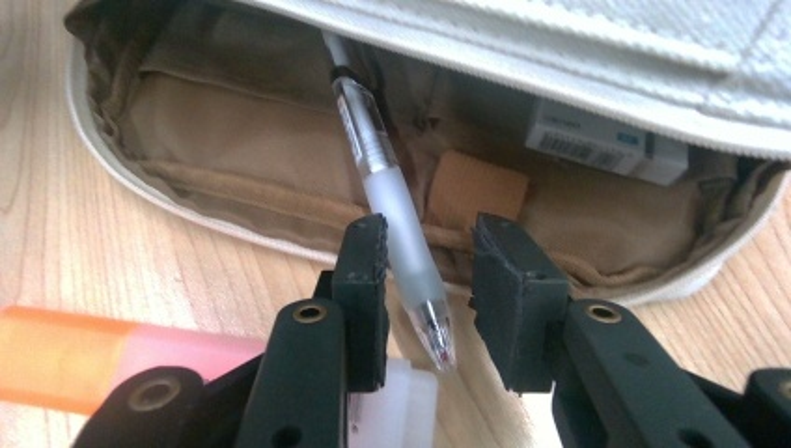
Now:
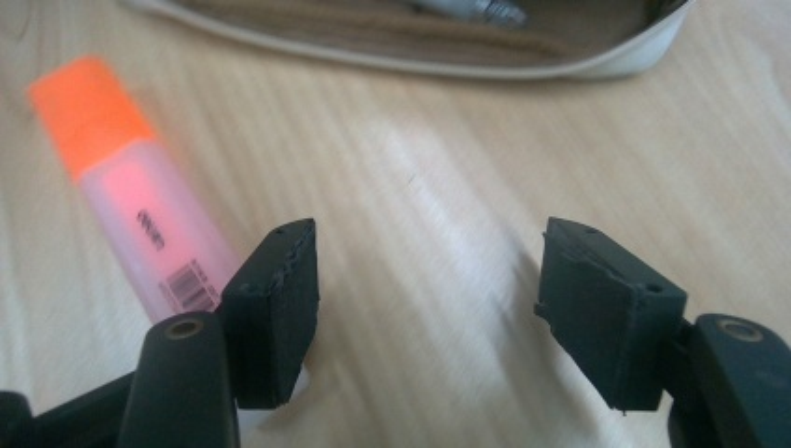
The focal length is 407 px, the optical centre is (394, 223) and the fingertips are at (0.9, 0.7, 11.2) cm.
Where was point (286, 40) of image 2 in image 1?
[268, 237]
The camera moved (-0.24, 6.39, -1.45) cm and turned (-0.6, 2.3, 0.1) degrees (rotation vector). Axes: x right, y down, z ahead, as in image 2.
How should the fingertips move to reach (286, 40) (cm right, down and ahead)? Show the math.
Match in image 1: (268, 237)
Lens distortion: small
Without the rotation = (268, 237) rotated by (0.6, -2.3, -0.1) degrees = (250, 233)
Shift in y = 233 - 40 = 193 px
Pixels from centre = 233 - 223 = 10 px
Depth = (focal length · move down - pixels from centre · move ahead) / shift = (407 · 6.39 - 10 · (-1.45)) / 193 = (2600.73 - (-14.5)) / 193 = 2615.23 / 193 = 13.6 cm
Right of the camera = (x - centre x) · depth / focal length = (286 - 394) · 13.6 / 407 = -3.6 cm
Down from the camera = (y - centre y) · depth / focal length = (40 - 223) · 13.6 / 407 = -6.1 cm
From the fingertips = (right, down, depth) - fingertips = (-3.6, -6.1, 13.6) - (0.9, 0.7, 11.2) = (-4.5, -6.8, 2.4) cm
Would the fingertips close on that exact spot? no
